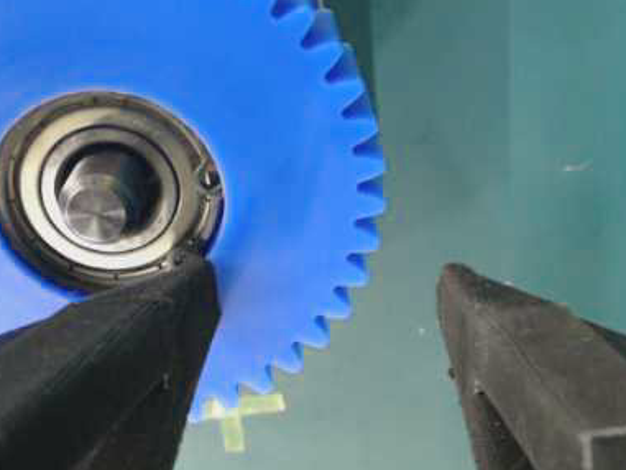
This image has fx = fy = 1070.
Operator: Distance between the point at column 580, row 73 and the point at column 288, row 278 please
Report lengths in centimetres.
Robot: 9.6 cm
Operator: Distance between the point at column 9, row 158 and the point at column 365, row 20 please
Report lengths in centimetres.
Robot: 9.2 cm
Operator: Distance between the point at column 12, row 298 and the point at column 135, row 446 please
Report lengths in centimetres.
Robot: 4.5 cm
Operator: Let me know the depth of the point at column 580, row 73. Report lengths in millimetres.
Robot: 230 mm
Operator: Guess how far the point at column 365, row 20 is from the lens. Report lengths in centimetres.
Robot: 22.4 cm
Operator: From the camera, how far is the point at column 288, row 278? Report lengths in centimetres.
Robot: 16.9 cm
